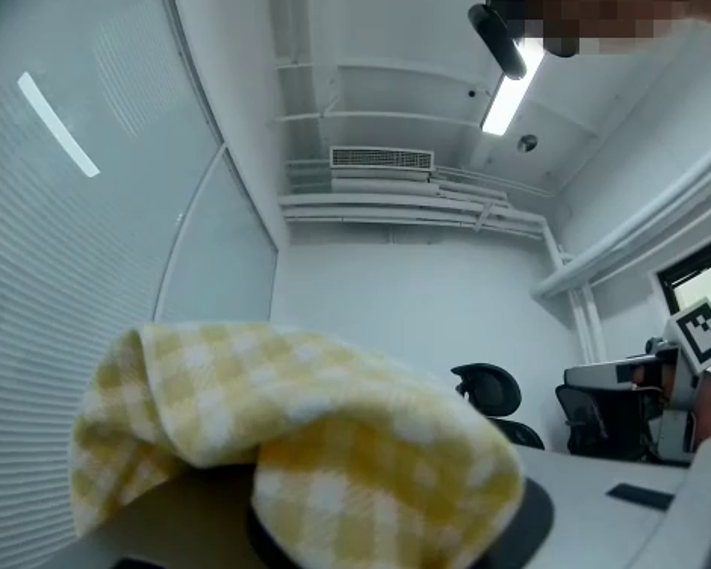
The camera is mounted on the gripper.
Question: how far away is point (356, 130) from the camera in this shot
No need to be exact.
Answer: 2.2m

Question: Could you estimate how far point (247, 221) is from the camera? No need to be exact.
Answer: 1.5m

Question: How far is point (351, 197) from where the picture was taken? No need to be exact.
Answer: 2.1m

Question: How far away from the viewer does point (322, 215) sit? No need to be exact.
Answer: 2.3m

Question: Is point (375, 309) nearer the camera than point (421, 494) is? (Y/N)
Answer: N

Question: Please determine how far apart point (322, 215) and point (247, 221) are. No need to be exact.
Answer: 0.9m

